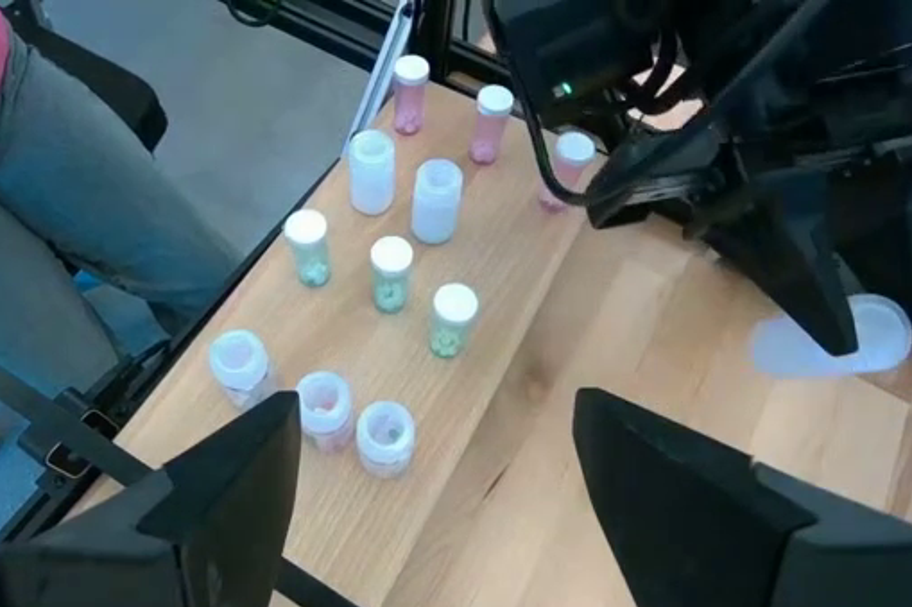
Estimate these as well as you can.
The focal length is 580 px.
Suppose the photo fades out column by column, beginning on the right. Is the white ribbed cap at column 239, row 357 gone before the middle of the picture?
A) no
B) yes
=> A)
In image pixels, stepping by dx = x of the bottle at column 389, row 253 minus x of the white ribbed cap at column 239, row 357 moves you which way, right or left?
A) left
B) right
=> B)
